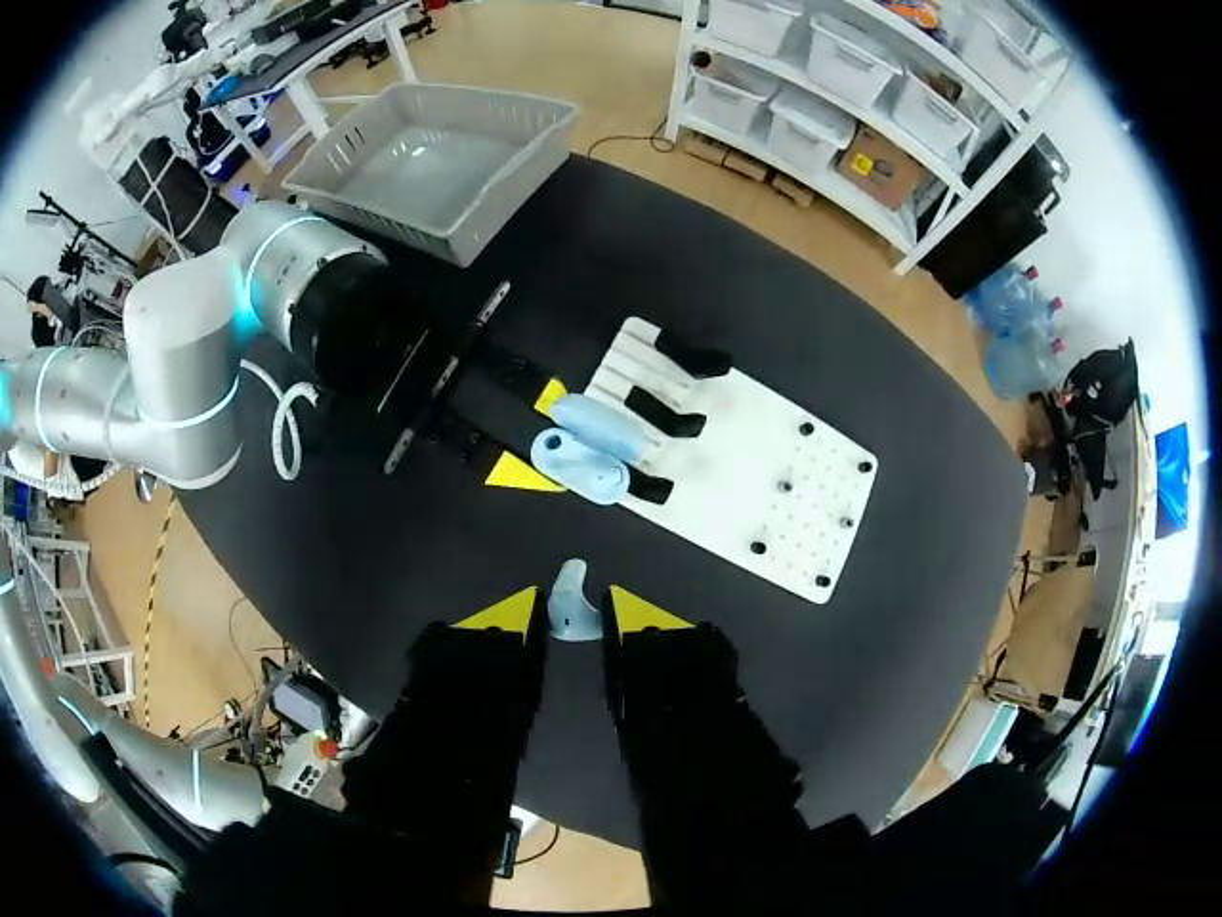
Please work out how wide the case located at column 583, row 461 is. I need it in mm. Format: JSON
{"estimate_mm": 22}
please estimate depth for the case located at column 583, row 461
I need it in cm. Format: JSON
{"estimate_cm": 18.7}
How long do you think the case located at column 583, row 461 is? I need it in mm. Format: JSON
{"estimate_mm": 51}
